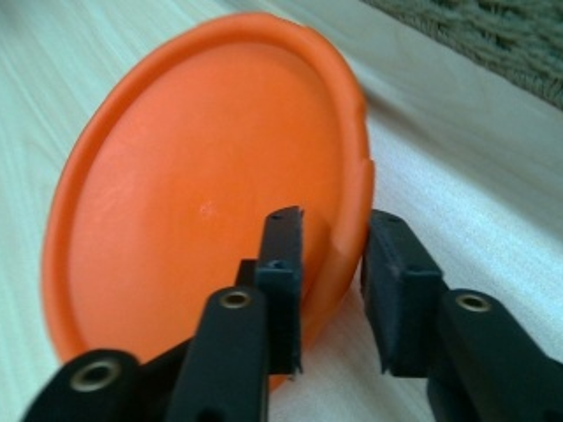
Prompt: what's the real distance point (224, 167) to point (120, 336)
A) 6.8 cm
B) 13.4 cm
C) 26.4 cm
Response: A

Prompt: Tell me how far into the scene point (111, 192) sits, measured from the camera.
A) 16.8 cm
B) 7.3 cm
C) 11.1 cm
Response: A

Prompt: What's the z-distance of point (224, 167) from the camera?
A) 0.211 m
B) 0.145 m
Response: B

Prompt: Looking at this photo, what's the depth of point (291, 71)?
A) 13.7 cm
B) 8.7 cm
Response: A

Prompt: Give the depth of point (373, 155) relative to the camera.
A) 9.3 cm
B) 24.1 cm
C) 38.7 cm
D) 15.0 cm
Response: D

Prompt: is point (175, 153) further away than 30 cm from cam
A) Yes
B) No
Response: B

